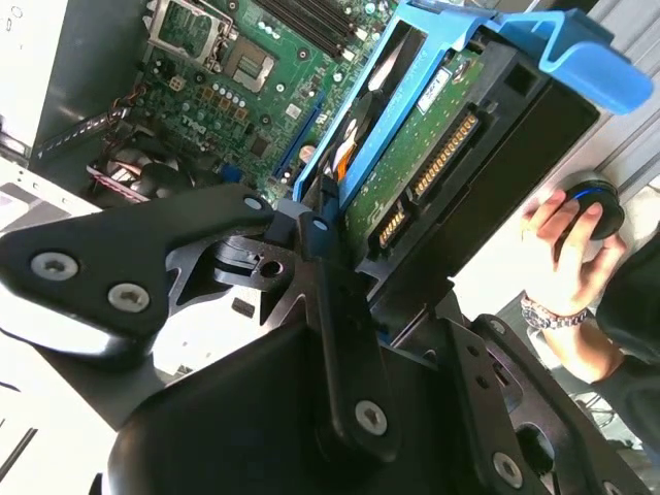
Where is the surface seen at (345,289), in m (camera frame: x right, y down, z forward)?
(0.004, 0.010, 0.095)

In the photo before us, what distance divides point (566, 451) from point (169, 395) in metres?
0.087

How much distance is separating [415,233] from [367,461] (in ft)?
0.189

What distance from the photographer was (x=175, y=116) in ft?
1.375

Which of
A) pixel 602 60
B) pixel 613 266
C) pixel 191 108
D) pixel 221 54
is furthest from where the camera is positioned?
pixel 613 266

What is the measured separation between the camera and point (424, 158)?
0.339 ft

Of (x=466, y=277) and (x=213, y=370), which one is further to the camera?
(x=466, y=277)

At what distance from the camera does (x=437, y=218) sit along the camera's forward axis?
0.330 ft

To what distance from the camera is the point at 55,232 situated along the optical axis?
0.072m

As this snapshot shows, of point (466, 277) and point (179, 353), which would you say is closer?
point (466, 277)

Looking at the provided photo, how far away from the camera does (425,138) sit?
0.110 metres

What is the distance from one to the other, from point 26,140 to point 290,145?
22.4cm

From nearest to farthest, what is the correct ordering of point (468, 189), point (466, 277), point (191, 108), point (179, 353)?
point (468, 189) < point (191, 108) < point (466, 277) < point (179, 353)

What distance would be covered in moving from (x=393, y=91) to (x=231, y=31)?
0.944 ft

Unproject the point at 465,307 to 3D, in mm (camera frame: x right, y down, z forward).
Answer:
(188, 85, 559)

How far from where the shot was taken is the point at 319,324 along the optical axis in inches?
3.26

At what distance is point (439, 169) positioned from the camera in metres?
0.098

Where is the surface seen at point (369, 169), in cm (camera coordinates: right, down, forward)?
(1.4, -2.6, 14.0)

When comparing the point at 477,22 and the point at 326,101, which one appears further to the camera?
the point at 326,101

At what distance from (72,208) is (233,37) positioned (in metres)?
0.209

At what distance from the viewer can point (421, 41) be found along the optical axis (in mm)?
141

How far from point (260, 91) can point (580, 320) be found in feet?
1.502

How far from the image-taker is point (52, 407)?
6.5cm
